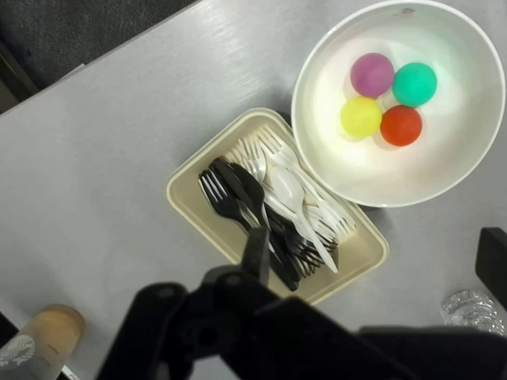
(1) How much is the width of the magenta ball? Tell me briefly.
Solution: Somewhere near 3.9 centimetres.
(2) how far away is the white bowl from the camera in this shot
Tell me briefly.
Solution: Its depth is about 33.6 centimetres.
(3) From where this photo was taken, how far away is the magenta ball? Tell me briefly.
Solution: I'd estimate 34.4 centimetres.
